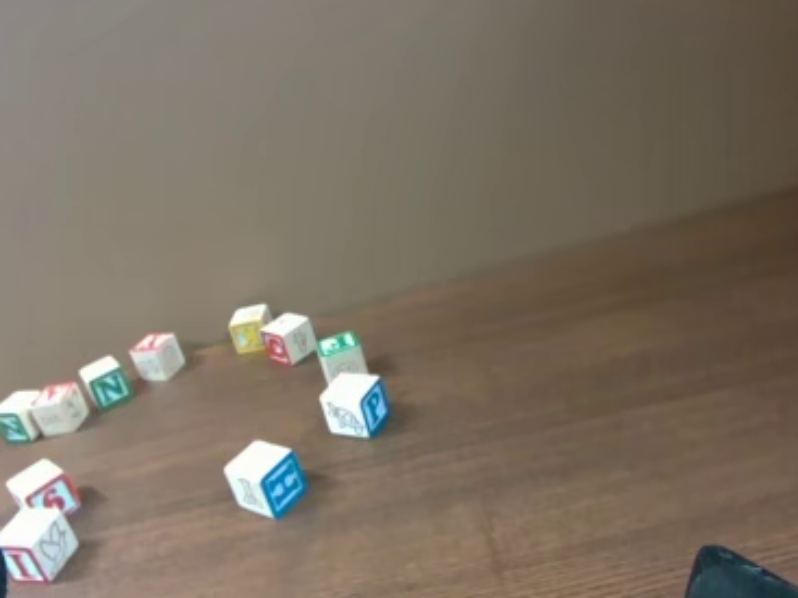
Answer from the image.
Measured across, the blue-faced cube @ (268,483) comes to 4.4 cm.
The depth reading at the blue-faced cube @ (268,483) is 39.3 cm.
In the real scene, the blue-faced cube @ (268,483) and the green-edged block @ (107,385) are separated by 24.2 cm, point to point.
